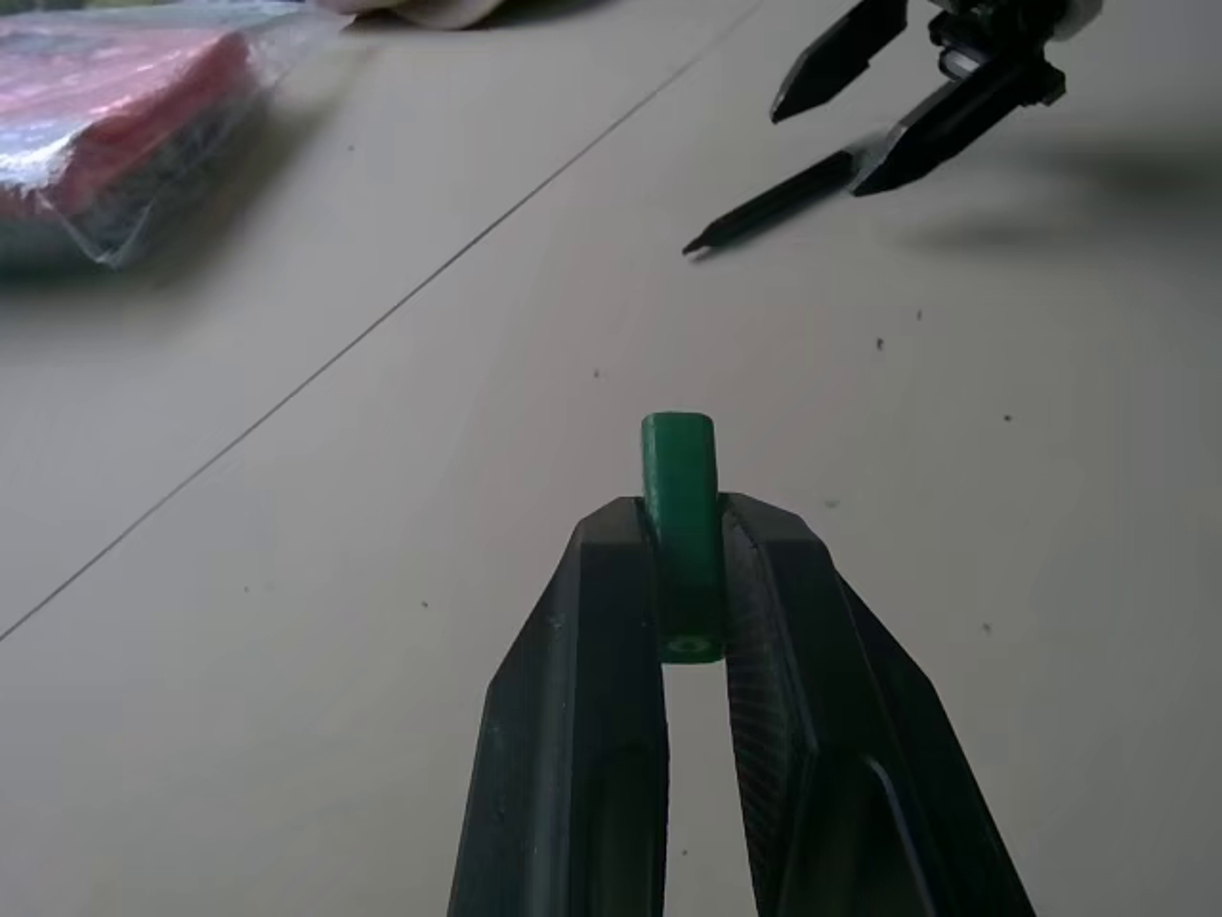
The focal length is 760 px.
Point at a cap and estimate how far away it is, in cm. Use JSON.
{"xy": [682, 516], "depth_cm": 9.4}
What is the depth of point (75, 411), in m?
0.26
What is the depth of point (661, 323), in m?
0.26
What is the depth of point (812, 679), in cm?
6.3
